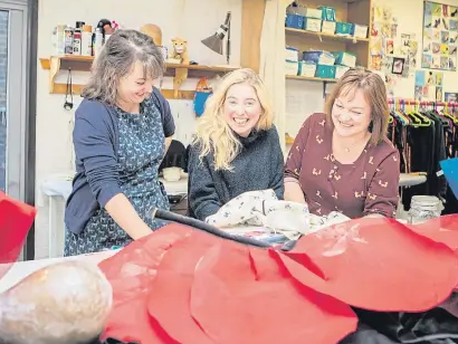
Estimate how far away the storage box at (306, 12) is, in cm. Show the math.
Edges: (286, 10), (322, 14)
True size ≈ 30.8 cm
Apparent size = √((322 − 286)² + (14 − 10)²) = 36 px
Focal length ≈ 550 px
Depth = focal length × true size ÷ apparent size = 550 × 30.8 ÷ 36 = 470.6 cm
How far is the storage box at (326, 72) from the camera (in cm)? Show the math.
Edges: (315, 71), (335, 71)
True size ≈ 17.5 cm
Apparent size = 335 − 315 = 20 px
Depth = focal length × true size ÷ apparent size = 550 × 17.5 ÷ 20 = 481.2 cm
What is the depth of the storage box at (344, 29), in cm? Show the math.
Edges: (335, 28), (354, 28)
True size ≈ 16.4 cm
Apparent size = 354 − 335 = 19 px
Depth = focal length × true size ÷ apparent size = 550 × 16.4 ÷ 19 = 474.7 cm
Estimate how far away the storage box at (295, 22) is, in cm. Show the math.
Edges: (285, 21), (304, 21)
True size ≈ 16.5 cm
Apparent size = 304 − 285 = 19 px
Depth = focal length × true size ÷ apparent size = 550 × 16.5 ÷ 19 = 477.6 cm
